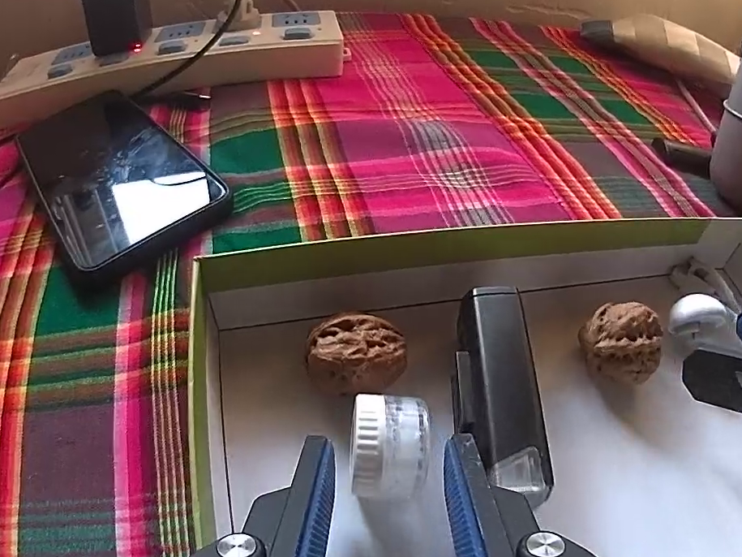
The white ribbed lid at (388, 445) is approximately 2.0 cm in width.
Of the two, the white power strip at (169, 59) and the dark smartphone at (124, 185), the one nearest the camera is the dark smartphone.
